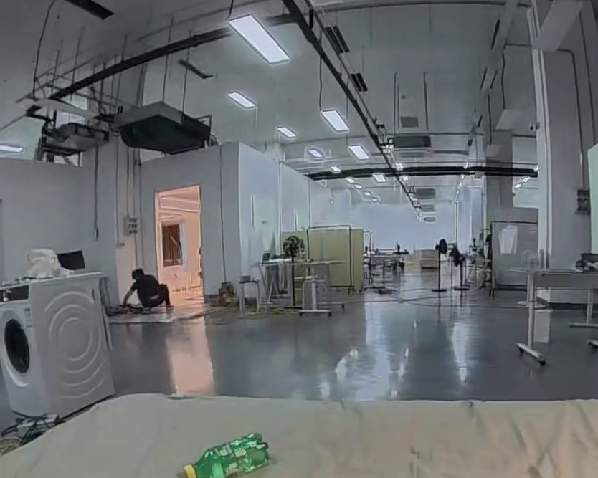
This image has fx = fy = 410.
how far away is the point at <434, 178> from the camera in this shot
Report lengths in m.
7.11 m
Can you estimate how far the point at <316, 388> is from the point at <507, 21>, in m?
5.43 m
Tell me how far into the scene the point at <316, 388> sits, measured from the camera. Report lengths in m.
2.61 m
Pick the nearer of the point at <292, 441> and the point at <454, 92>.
the point at <292, 441>
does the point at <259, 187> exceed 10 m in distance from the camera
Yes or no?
no
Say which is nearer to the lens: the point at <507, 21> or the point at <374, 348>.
the point at <374, 348>
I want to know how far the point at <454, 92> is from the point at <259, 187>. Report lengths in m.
4.12 m
